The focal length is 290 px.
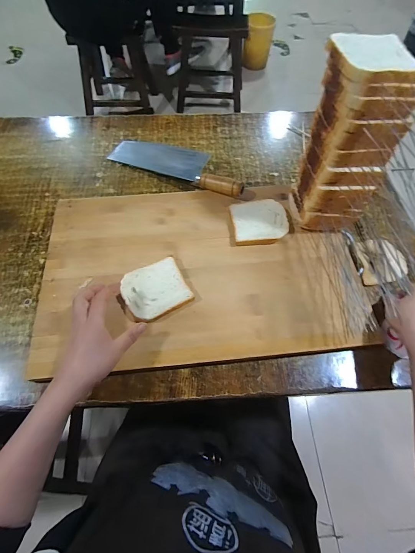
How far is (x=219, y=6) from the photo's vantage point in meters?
2.09

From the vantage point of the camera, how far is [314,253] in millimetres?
522

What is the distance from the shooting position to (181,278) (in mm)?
484

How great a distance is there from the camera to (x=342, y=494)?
3.065 feet

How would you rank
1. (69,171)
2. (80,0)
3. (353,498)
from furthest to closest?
(80,0)
(353,498)
(69,171)

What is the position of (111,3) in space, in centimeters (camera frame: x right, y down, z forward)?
(-45.7, -130.6, 137.9)

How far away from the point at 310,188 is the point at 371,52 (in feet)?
0.60

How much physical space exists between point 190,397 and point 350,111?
1.477 feet

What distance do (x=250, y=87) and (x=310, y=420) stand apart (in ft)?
6.56

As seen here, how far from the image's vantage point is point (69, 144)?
675mm

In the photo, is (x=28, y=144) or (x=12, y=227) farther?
(x=28, y=144)

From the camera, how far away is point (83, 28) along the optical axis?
1.47 m

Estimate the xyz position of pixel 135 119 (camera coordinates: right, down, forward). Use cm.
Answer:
(-18.0, -39.3, 72.4)

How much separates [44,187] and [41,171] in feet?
0.17

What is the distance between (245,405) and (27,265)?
0.49 meters

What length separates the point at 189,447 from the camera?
548 millimetres

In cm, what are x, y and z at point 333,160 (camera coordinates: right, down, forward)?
(19.0, -17.3, 43.3)

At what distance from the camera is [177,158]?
2.072 ft

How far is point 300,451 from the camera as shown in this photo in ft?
3.14

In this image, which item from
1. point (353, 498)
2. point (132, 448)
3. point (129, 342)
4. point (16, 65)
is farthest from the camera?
point (16, 65)

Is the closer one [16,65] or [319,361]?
[319,361]

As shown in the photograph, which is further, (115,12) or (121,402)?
(115,12)

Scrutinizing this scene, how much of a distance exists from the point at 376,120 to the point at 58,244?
20.78 inches
